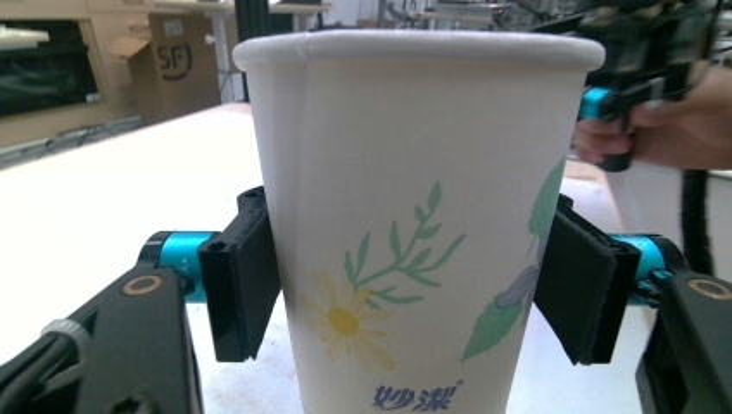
Operator: How far away from the viewer does the cup at (415, 173) sit? Tell me briefly.
Robot: The cup at (415, 173) sits about 5.8 cm away.
Operator: How far does the surface at (708, 150) lie from the point of view of this shot? Tell me briefly.
Robot: 25.2 cm or so.
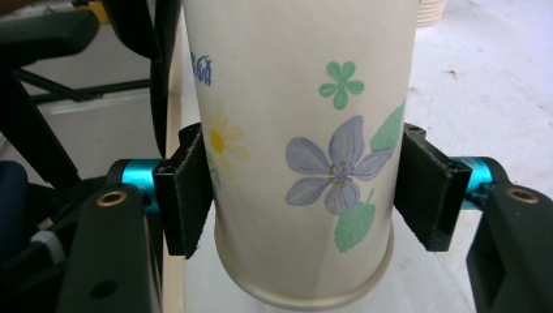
Operator: How far away from the viewer does the cup at (300, 145) sit? Tell me briefly.
Robot: The cup at (300, 145) sits about 6.9 cm away.
Operator: How far does the surface at (164, 198) lie from the point of view of this shot? Tell me briefly.
Robot: 7.8 cm or so.
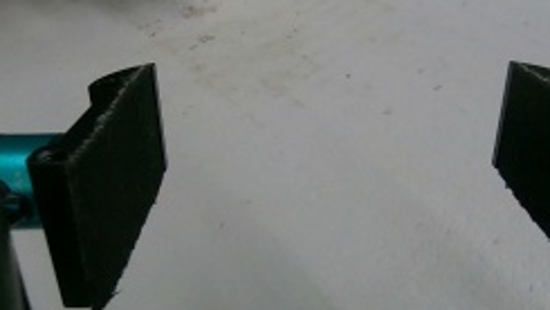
Operator: How far away from the viewer does the surface at (23, 219) sit? Tell me briefly.
Robot: The surface at (23, 219) sits about 8.1 cm away.
Operator: How far does the surface at (88, 221) lie from the point of view of this shot? Tell me briefly.
Robot: 7.9 cm or so.
